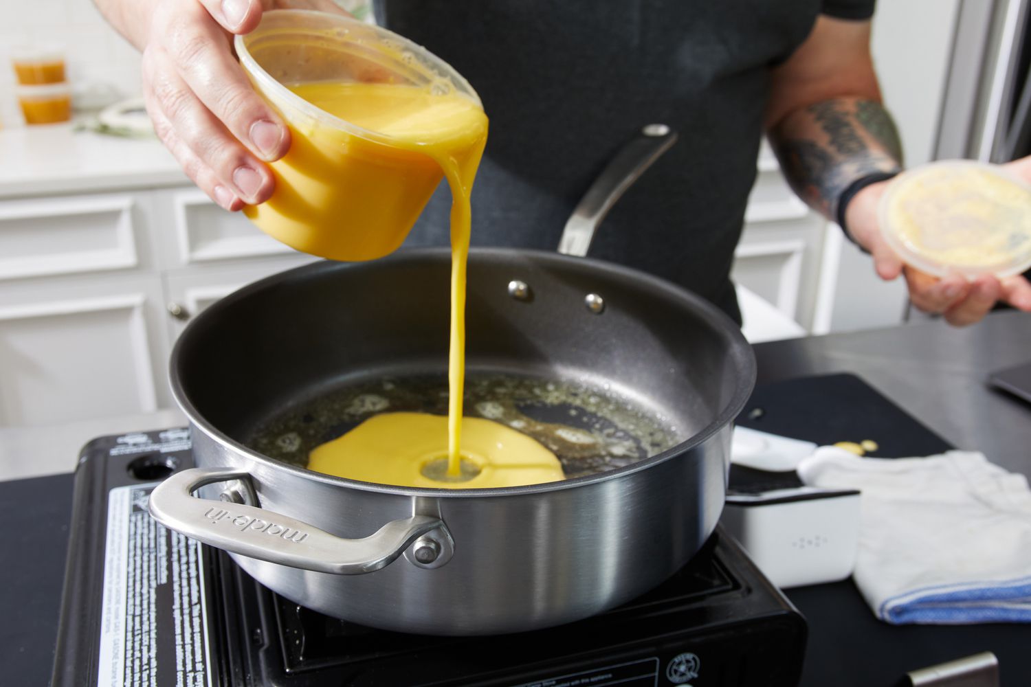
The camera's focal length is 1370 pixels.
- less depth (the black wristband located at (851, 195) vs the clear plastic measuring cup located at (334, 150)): The clear plastic measuring cup
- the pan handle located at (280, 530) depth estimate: 54.0 centimetres
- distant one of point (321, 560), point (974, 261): Point (974, 261)
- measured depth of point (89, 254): 148.6 centimetres
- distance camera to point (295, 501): 56.7 centimetres
